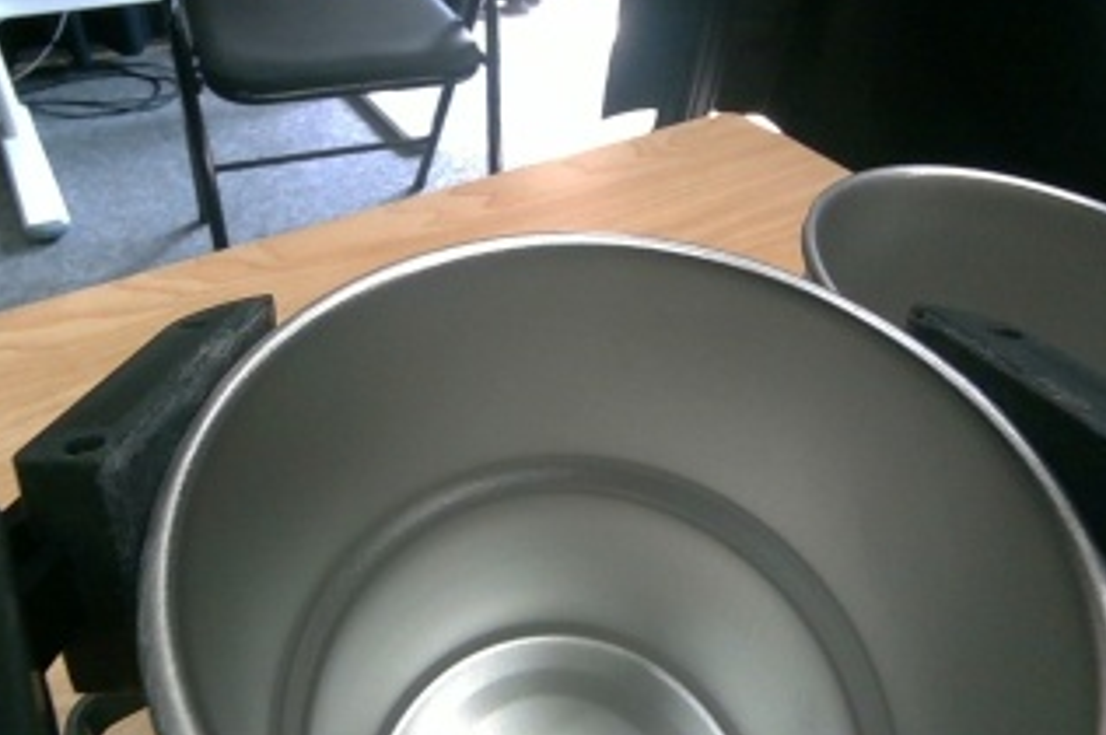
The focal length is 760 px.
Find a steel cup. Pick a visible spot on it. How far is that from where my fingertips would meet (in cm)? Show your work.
Where the fingertips would meet: at (579, 369), depth ≈ 11.4 cm
Steel cup: at (614, 512), depth ≈ 9.4 cm
Ahead = object depth - fingertip depth = 9.4 - 11.4 = -2.0 cm
Right of the fingertips ≈ 0.3 cm
Down from the fingertips ≈ 1.6 cm
Straight-line distance = √(ahead² + right² + down²) = √((-2.0)² + 0.3² + 1.6²) = 2.6 cm
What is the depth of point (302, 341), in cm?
7.1
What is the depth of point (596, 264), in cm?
8.2
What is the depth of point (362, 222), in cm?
40.4
